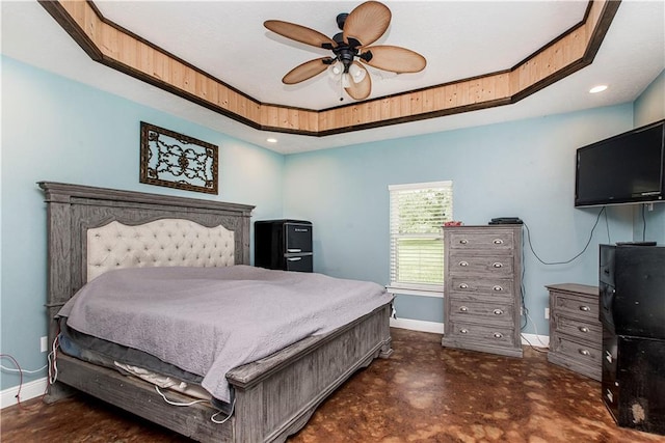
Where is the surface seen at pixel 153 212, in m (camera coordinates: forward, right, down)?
(3.07, -1.73, -0.09)

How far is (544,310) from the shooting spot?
346 centimetres

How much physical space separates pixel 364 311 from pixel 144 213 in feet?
7.30

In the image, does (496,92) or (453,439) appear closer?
(453,439)

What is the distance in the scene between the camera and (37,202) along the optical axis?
7.82ft

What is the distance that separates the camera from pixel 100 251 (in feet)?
8.61

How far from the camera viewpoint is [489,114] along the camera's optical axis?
3.44 meters

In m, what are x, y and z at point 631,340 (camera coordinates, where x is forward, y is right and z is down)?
(2.01, 1.89, 0.76)

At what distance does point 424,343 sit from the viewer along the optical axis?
3.55 metres

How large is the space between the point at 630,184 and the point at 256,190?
4024 mm

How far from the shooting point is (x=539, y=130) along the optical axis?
3512mm

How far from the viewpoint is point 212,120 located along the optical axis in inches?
141

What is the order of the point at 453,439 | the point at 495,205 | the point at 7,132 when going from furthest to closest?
the point at 495,205 > the point at 7,132 > the point at 453,439

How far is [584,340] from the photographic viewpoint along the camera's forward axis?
9.14 ft

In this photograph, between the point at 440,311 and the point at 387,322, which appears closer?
the point at 387,322

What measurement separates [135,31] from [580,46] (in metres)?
3.33

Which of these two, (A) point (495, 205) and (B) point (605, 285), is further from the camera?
(A) point (495, 205)

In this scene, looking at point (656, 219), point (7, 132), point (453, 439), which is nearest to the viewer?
point (453, 439)

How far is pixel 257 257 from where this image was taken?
173 inches

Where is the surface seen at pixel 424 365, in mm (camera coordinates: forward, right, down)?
(2947, 854, 1342)

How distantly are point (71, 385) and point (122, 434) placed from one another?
0.64 meters

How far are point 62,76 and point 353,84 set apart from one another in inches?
91.8

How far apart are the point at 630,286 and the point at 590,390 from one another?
3.30ft
